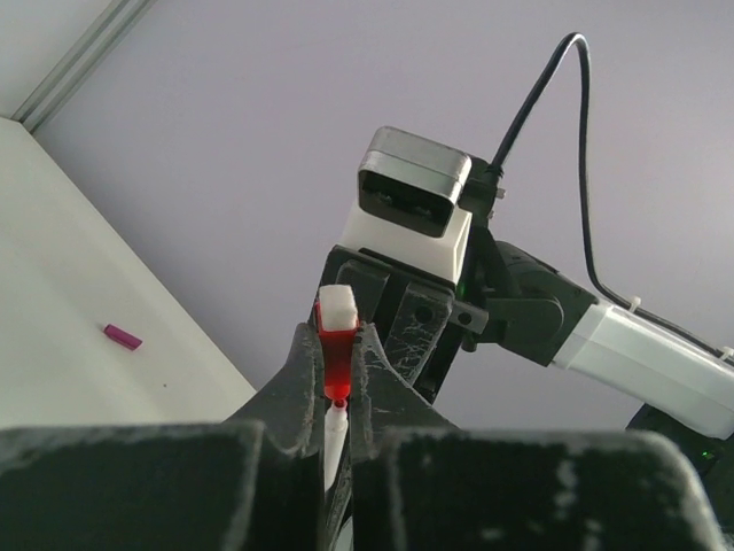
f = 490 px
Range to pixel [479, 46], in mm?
~695 millimeters
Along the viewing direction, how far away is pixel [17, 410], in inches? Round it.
~14 inches
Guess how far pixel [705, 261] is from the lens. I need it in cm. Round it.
~70 centimeters
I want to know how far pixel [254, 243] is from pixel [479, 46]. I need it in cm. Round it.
~43 centimeters
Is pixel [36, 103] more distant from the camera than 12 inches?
yes
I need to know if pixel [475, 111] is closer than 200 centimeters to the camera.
yes
